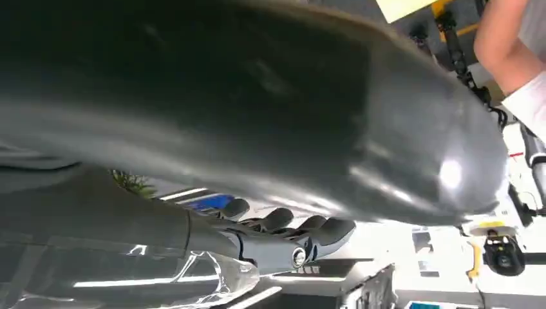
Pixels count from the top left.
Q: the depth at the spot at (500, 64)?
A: Estimated at 0.744 m.
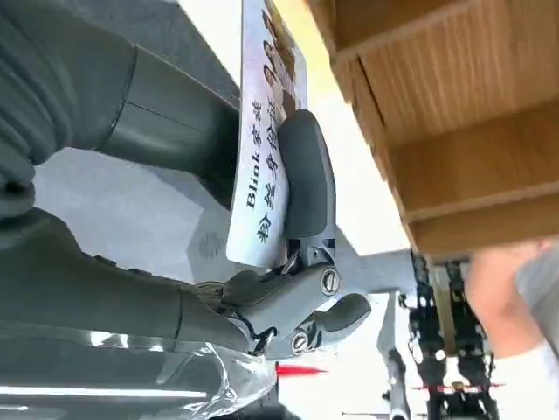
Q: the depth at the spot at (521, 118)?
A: Estimated at 0.212 m.
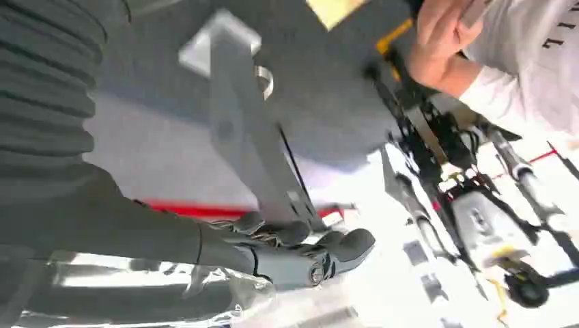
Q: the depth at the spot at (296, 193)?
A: Estimated at 1.083 m.
